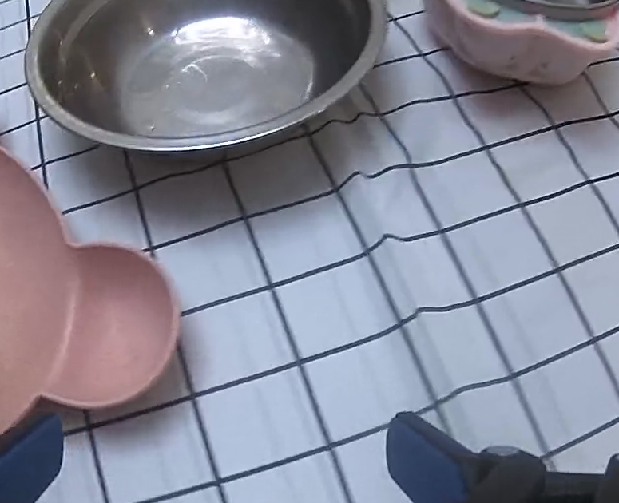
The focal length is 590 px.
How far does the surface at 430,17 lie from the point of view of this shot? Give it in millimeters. 327 millimeters from the camera.
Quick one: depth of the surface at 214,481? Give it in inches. Somewhere near 8.8 inches.
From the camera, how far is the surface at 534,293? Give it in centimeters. 26.4 centimeters, roughly.
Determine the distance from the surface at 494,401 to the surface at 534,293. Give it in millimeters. About 60 millimeters, straight-line.
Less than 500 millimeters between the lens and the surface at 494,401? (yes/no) Yes
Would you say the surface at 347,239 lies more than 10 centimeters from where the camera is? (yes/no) Yes
